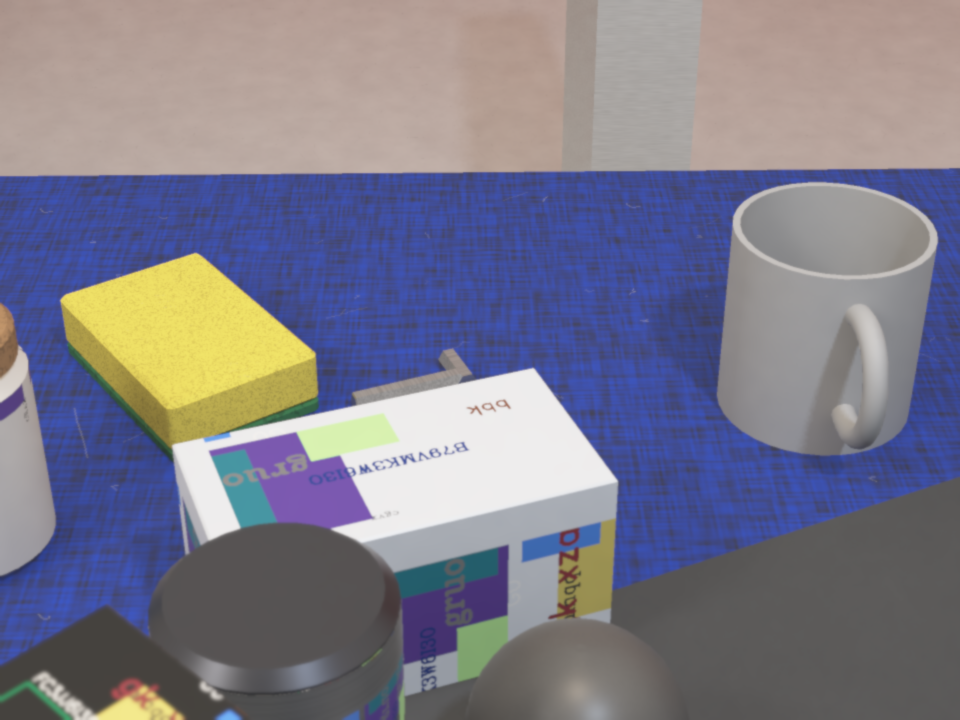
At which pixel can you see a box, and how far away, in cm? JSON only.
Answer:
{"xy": [435, 506], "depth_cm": 54.6}

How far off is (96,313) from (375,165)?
74.31 inches

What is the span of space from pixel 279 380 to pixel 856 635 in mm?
258

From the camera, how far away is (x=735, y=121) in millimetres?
2735

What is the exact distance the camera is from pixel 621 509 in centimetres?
66.7

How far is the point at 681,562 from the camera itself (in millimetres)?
639

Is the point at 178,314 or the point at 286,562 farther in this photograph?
the point at 178,314

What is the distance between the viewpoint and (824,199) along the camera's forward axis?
0.721m

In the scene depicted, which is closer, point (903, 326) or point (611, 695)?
point (611, 695)

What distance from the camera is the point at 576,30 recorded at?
198.8 centimetres

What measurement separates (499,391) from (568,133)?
157.5 centimetres

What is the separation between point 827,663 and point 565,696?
144 millimetres

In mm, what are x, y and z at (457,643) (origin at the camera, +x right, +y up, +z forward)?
(-8, -97, 571)

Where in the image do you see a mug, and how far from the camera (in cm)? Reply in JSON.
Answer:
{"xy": [824, 318], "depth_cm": 66.2}

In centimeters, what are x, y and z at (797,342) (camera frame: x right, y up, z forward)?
(12.7, 0.7, 67.1)

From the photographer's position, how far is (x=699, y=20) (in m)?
1.705

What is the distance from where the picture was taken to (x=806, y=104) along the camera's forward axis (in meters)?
2.791

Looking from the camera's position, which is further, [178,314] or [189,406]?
[178,314]

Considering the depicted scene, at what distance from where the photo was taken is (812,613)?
0.611 meters
